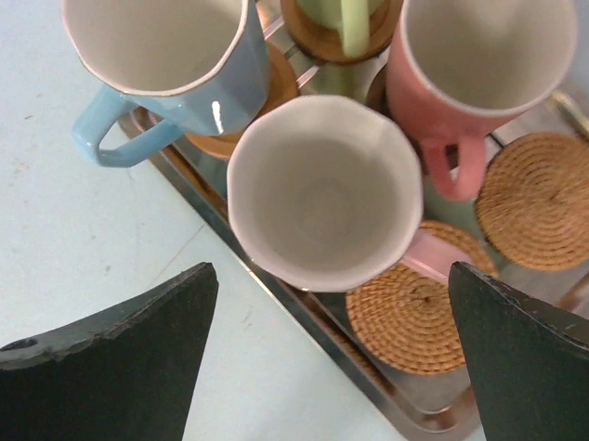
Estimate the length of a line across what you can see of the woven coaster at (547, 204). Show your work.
True size ~ 10.0 cm
Opposite edges: (526, 267), (573, 137)
Apparent size = sqrt((573 - 526)**2 + (267 - 137)**2) = 138 px
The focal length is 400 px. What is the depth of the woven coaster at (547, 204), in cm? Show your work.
Distance = focal length * true size / apparent size = 400 * 10.0 / 138 = 29.0 cm
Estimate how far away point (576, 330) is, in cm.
8.4
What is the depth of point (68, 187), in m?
0.288
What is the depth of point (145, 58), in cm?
19.2
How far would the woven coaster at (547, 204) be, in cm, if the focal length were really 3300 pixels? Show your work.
Distance = focal length * true size / apparent size = 3300 * 10.0 / 138 = 239.1 cm
